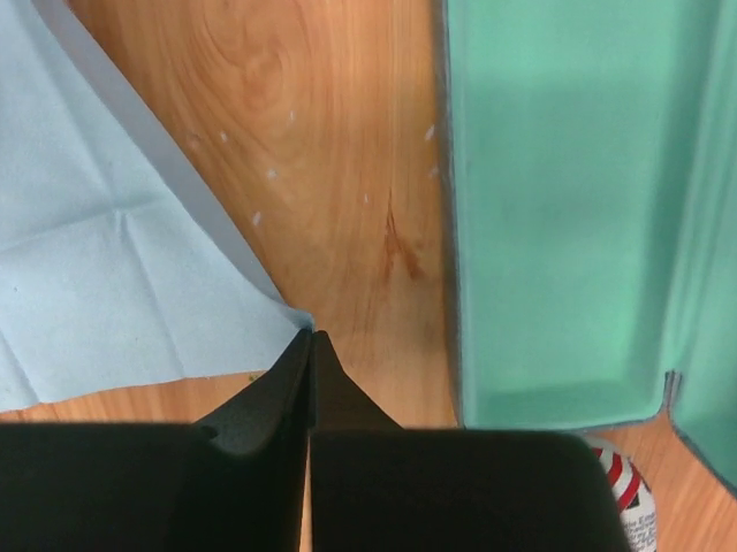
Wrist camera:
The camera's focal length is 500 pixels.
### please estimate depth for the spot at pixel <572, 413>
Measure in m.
0.17 m.

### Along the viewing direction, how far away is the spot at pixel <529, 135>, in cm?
14 cm.

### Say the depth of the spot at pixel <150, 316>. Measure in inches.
6 in.

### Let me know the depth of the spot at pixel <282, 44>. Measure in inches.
5 in.

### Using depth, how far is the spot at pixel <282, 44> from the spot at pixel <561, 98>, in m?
0.07 m.

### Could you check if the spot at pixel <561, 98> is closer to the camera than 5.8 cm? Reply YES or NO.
NO.

